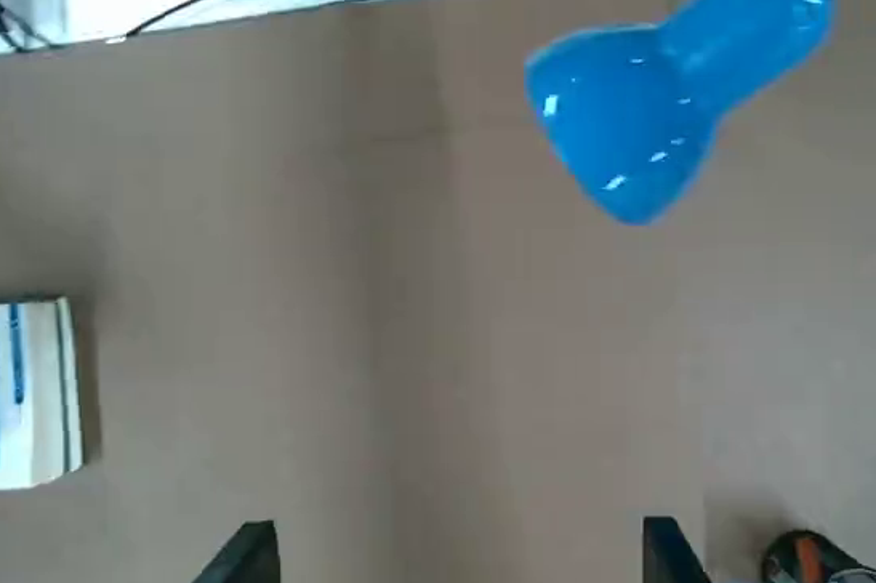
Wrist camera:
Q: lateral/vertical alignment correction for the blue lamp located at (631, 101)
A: 6.9 cm to the right, 13.4 cm up
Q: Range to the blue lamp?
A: Approx. 28.9 cm
